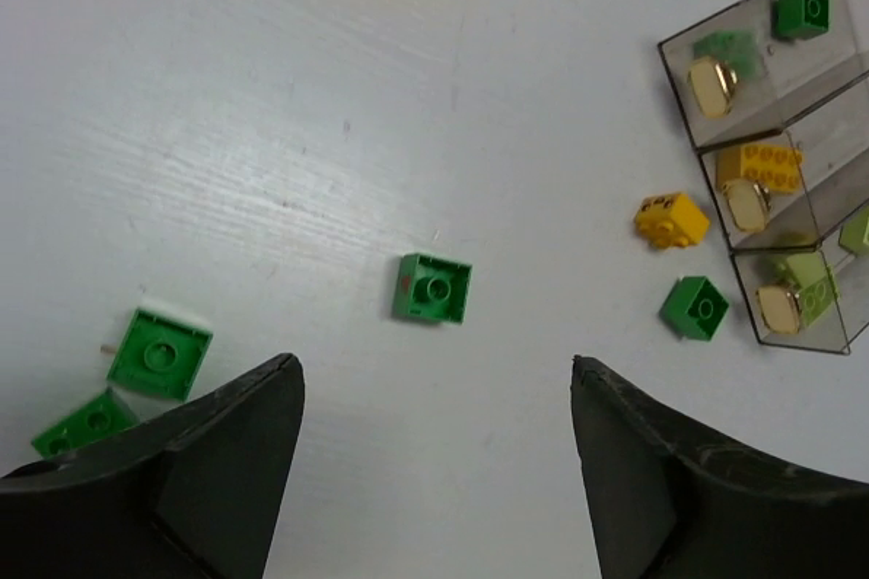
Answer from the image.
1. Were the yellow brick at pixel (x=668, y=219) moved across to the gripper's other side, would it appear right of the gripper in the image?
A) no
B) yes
A
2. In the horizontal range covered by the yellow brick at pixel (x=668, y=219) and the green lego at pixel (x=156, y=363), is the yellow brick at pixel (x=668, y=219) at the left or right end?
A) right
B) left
A
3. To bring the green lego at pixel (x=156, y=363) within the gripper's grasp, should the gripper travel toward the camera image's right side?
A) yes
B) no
B
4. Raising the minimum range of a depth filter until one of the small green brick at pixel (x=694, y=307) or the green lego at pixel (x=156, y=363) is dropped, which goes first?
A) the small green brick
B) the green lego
B
